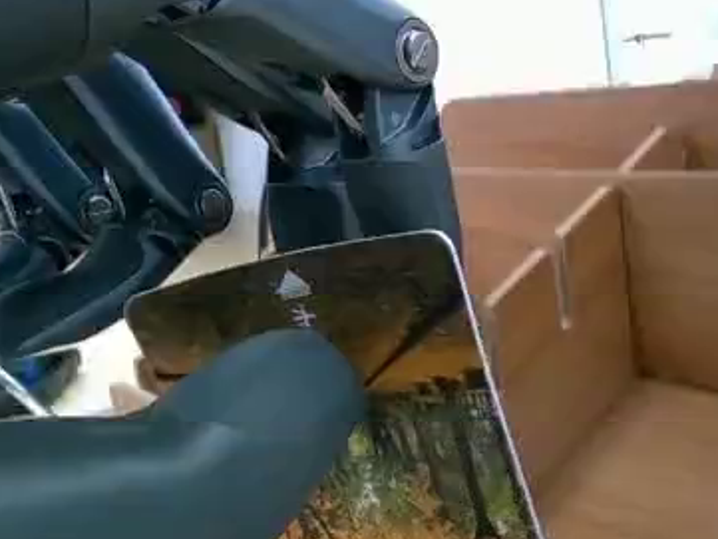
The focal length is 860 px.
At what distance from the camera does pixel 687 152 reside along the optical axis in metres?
0.22

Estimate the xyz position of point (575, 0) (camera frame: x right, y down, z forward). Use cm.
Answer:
(15.0, -18.5, 57.9)

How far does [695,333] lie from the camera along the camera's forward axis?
20.6 cm

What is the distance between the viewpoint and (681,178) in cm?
19.9

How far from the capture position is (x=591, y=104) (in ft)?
0.81

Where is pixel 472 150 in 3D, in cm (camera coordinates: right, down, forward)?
(3.9, -4.1, 29.1)

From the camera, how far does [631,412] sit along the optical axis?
21.1 centimetres

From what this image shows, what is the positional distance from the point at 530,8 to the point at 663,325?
39.5 centimetres

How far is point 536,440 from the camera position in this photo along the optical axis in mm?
198

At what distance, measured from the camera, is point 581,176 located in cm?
21.9

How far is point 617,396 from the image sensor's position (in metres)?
0.21

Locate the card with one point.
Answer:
(382, 492)
